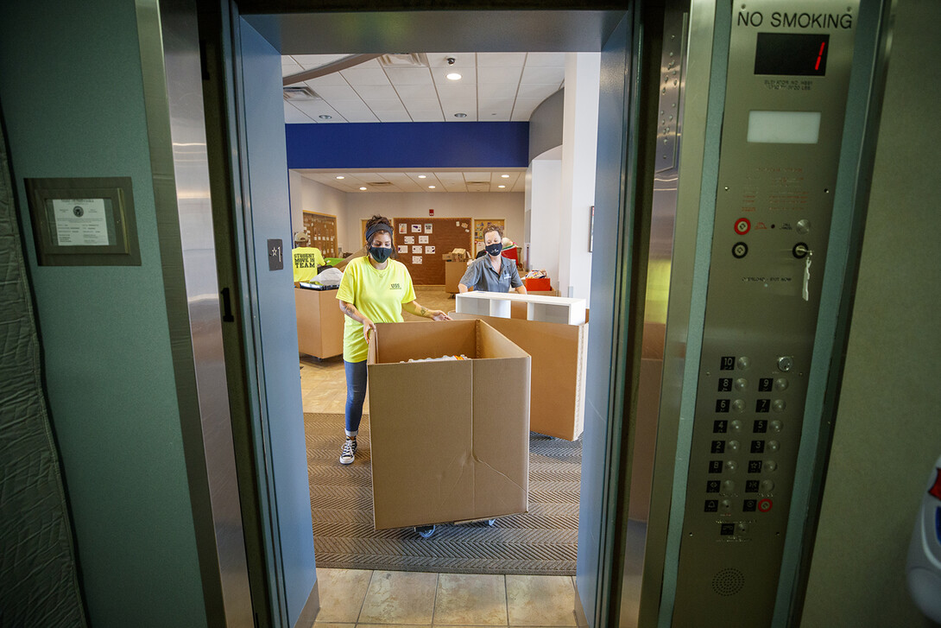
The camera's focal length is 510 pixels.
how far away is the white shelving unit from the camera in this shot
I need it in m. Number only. 3.5
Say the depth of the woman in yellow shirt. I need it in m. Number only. 3.1
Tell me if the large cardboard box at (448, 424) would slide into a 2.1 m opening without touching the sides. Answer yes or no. Yes
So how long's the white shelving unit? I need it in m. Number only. 0.9
